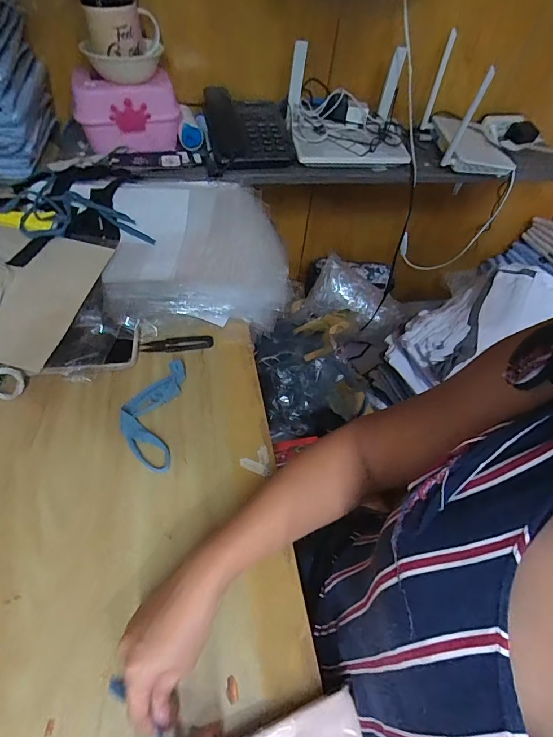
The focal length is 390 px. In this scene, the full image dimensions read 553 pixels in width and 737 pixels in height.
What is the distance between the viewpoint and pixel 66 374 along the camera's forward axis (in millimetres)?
482

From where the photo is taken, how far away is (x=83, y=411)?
0.474 metres

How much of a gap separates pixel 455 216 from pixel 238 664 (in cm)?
112.5

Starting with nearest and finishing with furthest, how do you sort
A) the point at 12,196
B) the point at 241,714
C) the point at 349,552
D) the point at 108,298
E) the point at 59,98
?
the point at 241,714
the point at 349,552
the point at 108,298
the point at 12,196
the point at 59,98

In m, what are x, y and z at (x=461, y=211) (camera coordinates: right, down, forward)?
(0.502, -0.426, 1.054)

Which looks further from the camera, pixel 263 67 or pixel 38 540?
pixel 263 67

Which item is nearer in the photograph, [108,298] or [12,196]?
[108,298]

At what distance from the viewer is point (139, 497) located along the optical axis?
0.421 m

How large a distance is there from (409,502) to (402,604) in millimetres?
54

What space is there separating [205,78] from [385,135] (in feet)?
2.037

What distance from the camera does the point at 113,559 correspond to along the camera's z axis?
0.385 m

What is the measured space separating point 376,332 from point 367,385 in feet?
0.634

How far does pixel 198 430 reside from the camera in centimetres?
48.2

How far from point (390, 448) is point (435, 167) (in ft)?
2.294

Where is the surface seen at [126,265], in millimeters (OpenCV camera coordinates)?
(-213, -146, 552)

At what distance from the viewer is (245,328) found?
574 millimetres

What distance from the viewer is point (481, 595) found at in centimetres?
18.3

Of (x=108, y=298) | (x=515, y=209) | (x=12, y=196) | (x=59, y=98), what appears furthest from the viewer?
(x=515, y=209)

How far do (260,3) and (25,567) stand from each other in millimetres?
1004

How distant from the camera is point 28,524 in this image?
39.7cm

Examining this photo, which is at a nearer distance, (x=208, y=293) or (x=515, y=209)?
(x=208, y=293)

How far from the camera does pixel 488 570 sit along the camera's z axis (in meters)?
0.184

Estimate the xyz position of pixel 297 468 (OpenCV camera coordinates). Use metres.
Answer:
(0.019, 0.090, 0.350)
